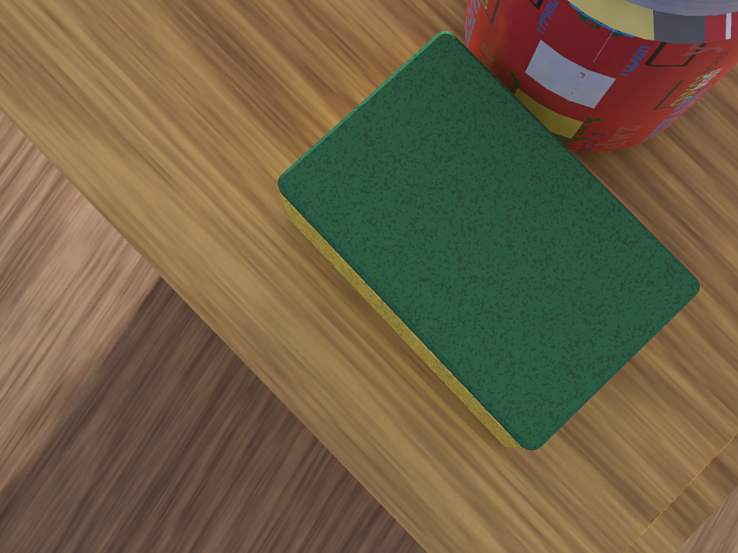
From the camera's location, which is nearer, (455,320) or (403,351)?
(455,320)

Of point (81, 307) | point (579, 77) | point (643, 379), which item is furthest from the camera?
point (81, 307)

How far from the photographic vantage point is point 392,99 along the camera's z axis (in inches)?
9.64

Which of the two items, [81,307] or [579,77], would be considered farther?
[81,307]

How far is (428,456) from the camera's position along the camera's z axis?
27.0 centimetres

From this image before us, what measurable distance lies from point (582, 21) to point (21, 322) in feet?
2.358

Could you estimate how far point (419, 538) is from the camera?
26.7 centimetres

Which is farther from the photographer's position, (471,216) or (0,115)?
(0,115)

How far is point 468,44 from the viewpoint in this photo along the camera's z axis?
0.906 feet

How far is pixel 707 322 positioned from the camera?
27.7cm

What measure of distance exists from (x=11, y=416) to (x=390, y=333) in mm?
631

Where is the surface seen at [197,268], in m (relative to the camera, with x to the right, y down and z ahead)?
(-0.047, -0.002, 0.277)

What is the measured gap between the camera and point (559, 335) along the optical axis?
23.7cm

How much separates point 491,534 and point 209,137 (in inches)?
5.30

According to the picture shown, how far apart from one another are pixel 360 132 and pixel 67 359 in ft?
2.115

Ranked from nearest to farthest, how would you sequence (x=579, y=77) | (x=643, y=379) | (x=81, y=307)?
(x=579, y=77), (x=643, y=379), (x=81, y=307)

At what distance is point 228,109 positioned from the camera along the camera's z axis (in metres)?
0.284

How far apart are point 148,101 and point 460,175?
98mm

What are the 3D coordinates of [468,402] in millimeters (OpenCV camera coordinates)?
(26, 33, 260)

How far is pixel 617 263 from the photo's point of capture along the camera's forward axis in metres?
0.240

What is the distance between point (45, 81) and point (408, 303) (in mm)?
128

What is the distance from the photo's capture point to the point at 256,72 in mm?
286

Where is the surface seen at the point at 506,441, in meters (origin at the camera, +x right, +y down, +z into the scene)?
(0.035, 0.042, 0.256)
